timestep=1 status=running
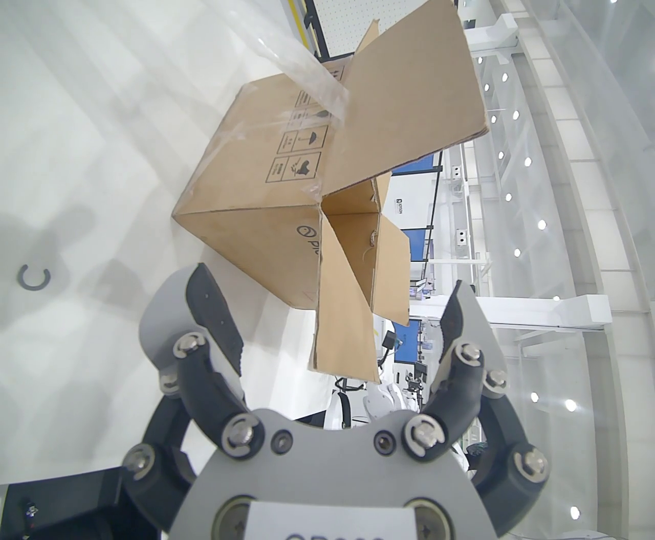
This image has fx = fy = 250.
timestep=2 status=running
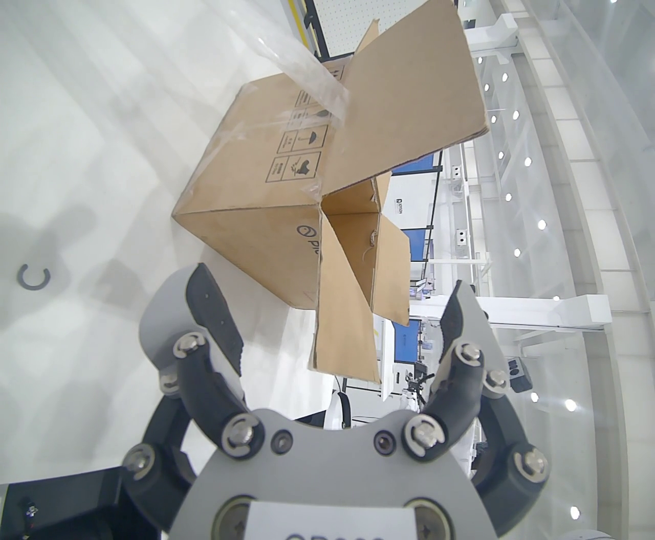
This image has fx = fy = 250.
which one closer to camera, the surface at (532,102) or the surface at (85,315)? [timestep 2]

The surface at (85,315).

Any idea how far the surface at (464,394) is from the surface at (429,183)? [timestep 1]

3.61 m.

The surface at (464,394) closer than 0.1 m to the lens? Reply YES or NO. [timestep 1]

YES.

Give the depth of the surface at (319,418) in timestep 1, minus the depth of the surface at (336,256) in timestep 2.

1.49 m.

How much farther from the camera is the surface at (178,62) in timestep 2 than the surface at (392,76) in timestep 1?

0.04 m.

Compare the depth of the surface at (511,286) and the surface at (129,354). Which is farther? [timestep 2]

The surface at (511,286).

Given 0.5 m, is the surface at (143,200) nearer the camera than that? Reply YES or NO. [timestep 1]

YES.

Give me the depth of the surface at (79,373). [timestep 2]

0.17 m.

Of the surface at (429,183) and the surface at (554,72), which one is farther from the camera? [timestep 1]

The surface at (554,72).

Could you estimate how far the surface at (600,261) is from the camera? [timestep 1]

4.48 m.

